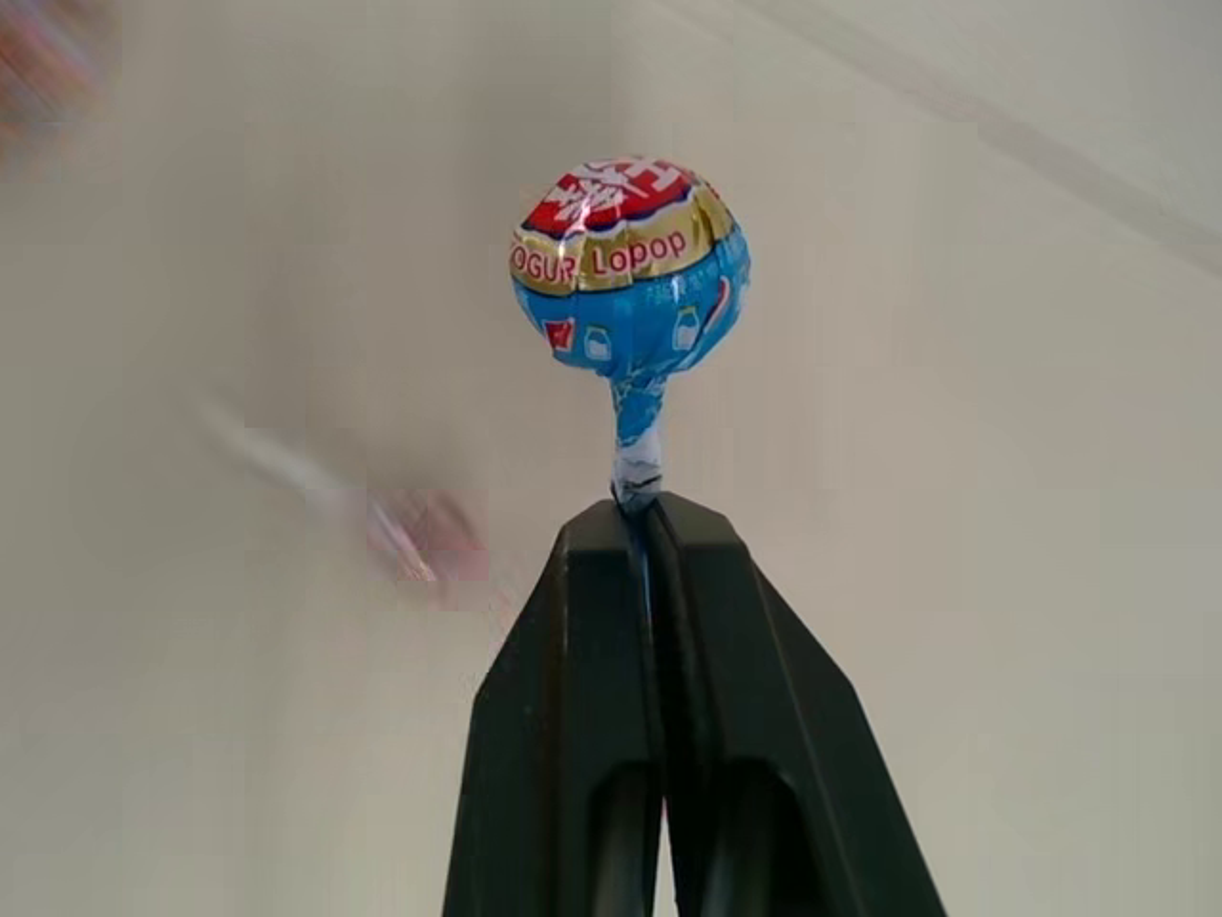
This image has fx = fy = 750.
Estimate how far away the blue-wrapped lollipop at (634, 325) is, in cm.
9.6
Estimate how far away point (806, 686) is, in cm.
6.6
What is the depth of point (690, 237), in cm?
9.1
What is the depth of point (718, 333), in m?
0.094
